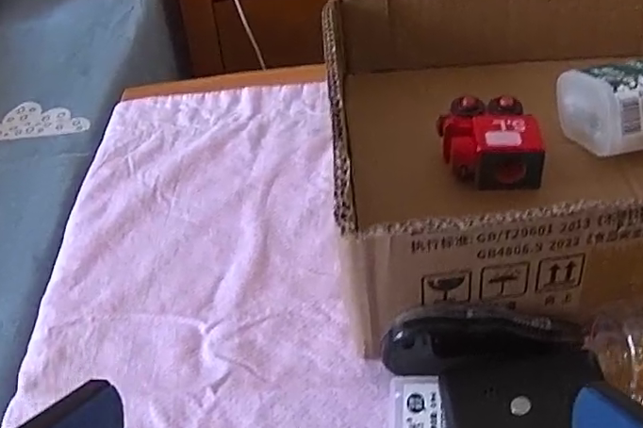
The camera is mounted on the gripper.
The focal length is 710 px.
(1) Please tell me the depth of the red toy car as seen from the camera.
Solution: about 35.2 cm
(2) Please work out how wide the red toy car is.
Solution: about 5.3 cm
